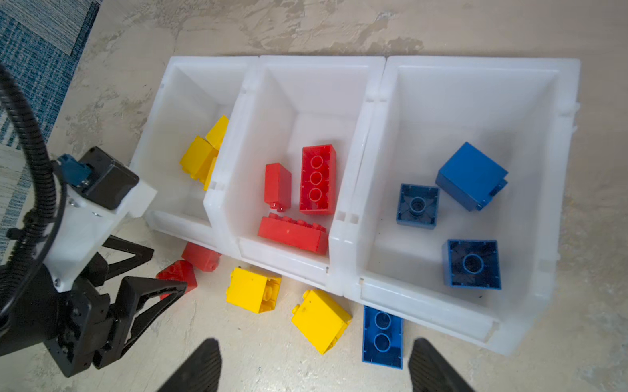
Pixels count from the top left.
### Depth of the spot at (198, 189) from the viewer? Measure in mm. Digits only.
350

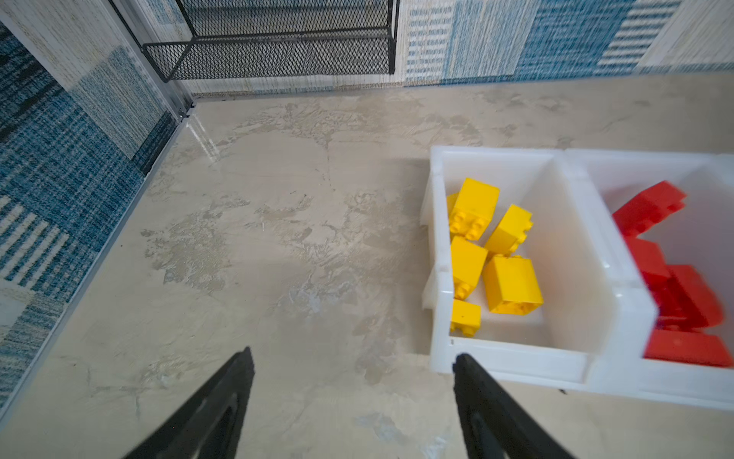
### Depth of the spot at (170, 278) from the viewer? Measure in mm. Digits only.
281

